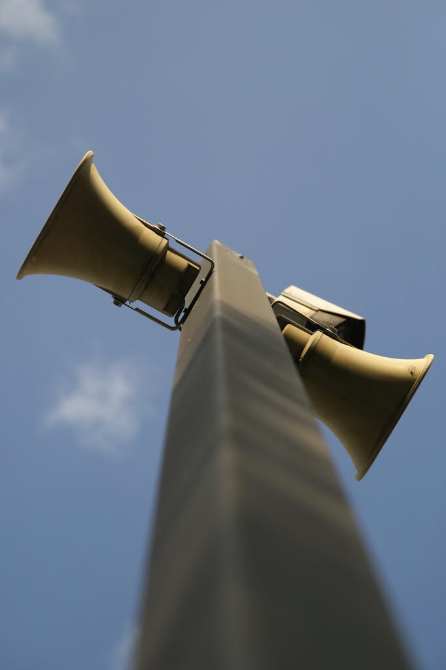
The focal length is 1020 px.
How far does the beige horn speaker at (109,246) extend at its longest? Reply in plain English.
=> The maximum extent of the beige horn speaker at (109,246) is roughly 0.30 meters.
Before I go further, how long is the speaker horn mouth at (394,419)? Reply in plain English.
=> The real-world length of the speaker horn mouth at (394,419) comes to approximately 0.30 meters.
